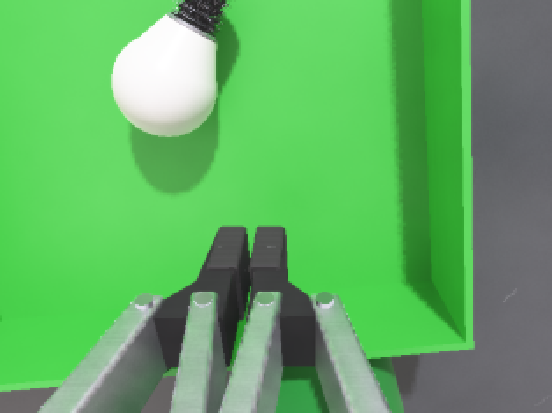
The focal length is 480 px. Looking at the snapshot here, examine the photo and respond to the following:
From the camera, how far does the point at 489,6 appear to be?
0.161 metres

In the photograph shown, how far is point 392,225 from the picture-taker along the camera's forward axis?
0.182m

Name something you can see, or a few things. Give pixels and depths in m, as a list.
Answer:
- tray (123, 211): 0.190 m
- bulb (174, 62): 0.144 m

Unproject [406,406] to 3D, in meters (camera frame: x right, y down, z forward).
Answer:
(0.059, 0.089, 0.208)

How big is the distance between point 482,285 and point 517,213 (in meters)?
0.033

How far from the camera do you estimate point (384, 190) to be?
17.9 cm

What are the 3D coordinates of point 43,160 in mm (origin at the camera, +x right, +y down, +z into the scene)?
(-86, -17, 187)

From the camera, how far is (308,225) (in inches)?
7.29

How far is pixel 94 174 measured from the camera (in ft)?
0.613

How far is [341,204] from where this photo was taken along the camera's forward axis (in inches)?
7.16

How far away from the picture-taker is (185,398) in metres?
0.099

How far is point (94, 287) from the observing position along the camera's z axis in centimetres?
20.0
